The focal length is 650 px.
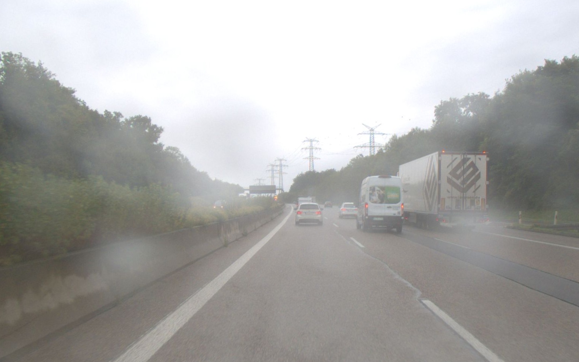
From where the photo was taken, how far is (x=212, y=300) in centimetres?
1034

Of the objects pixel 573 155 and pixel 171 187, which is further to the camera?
pixel 573 155

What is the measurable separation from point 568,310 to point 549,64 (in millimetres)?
57292

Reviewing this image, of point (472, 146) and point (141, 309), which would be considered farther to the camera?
point (472, 146)

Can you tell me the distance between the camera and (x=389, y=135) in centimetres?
3183

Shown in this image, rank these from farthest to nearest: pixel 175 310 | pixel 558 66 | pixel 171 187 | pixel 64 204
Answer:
1. pixel 558 66
2. pixel 171 187
3. pixel 175 310
4. pixel 64 204

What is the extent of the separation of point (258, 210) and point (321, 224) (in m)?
3.94

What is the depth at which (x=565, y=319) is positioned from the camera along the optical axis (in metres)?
8.45

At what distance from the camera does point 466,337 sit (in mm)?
7309

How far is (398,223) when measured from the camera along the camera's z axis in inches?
1223

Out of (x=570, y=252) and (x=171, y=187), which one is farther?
(x=570, y=252)

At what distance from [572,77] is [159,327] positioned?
198 feet

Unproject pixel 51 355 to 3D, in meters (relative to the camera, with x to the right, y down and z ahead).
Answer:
(-2.35, 1.64, 6.51)

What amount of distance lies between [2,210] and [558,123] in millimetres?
61068

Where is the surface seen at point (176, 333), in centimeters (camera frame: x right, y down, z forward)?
(-133, 171, 770)

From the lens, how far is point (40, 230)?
689 cm

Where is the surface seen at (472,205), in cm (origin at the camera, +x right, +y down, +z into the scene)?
(903, 115, 3159)

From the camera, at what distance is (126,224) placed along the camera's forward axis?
10784 mm

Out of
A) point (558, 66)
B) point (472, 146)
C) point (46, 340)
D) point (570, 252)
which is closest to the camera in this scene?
point (46, 340)

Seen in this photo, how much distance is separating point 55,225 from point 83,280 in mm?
1435

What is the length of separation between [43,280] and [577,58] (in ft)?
204

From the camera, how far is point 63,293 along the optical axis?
789 centimetres

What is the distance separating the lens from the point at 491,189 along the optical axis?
31.5 meters
